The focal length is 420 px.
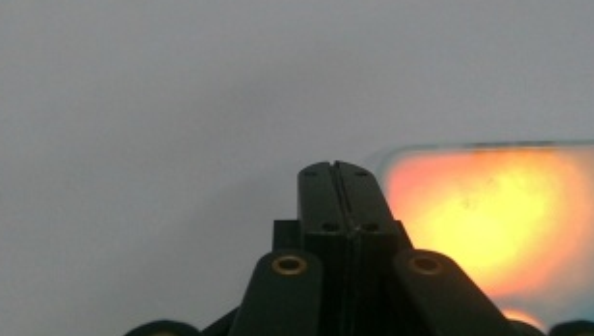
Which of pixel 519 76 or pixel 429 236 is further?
pixel 519 76

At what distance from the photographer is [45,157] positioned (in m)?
0.140

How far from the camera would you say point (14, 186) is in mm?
135

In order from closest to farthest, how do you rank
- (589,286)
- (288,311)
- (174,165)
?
(288,311)
(589,286)
(174,165)

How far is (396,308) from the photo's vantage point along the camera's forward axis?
0.072 metres

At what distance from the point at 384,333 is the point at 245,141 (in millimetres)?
81

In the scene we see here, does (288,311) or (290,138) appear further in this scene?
(290,138)

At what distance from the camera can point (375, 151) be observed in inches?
5.35

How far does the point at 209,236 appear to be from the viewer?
0.124 m

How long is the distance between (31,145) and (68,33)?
0.181ft

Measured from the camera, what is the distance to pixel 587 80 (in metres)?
0.147

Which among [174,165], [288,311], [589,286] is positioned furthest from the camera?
[174,165]

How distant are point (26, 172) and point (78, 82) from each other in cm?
4.0

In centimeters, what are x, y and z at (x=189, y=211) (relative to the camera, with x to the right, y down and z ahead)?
(-3.3, 1.3, 12.8)

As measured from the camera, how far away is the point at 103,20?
0.174 m

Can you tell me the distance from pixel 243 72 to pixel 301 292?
10.8cm

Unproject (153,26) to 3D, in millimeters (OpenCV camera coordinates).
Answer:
(-59, -58, 171)

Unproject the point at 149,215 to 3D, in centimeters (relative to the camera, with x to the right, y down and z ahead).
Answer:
(-4.5, 1.5, 12.8)

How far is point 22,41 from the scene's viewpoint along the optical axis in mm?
170

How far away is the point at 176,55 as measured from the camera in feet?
0.531

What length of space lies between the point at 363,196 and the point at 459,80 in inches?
3.27

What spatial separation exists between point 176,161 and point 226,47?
5.3 centimetres
